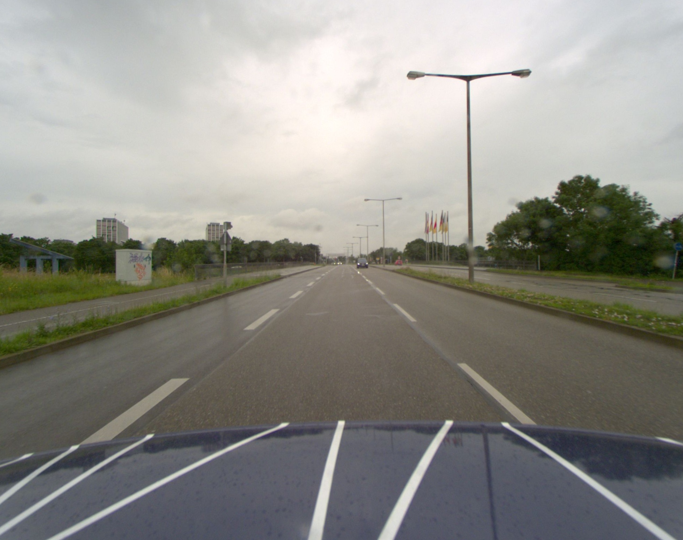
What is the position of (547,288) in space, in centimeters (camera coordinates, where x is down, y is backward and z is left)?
(94, -1643, -1061)

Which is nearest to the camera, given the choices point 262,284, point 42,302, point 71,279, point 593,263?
point 42,302

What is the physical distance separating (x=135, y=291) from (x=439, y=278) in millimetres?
16193

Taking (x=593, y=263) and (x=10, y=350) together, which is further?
(x=593, y=263)

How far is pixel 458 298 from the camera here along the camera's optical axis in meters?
12.1

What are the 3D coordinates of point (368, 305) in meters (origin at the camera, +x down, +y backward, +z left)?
(1.23, -11.10, -0.95)

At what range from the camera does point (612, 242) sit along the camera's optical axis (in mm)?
27886

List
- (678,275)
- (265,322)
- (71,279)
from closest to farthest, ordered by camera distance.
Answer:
(265,322) < (71,279) < (678,275)

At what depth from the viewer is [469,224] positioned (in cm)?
1469

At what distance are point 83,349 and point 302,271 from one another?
33.5 metres

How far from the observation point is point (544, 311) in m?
8.29

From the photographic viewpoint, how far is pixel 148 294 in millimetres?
14995

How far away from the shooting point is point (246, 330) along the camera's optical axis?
312 inches

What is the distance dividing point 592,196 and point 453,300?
28.8 metres

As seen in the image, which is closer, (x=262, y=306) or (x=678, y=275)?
(x=262, y=306)

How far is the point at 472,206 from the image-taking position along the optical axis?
1479 centimetres

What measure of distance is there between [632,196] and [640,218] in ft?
9.83

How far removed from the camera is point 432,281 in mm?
18701

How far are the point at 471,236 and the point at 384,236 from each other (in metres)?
33.4

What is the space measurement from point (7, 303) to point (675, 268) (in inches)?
1573

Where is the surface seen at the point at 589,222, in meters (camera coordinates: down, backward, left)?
(-4.27, -28.67, -22.48)

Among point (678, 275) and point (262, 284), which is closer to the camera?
point (262, 284)

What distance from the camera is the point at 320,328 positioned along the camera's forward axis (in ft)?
25.8
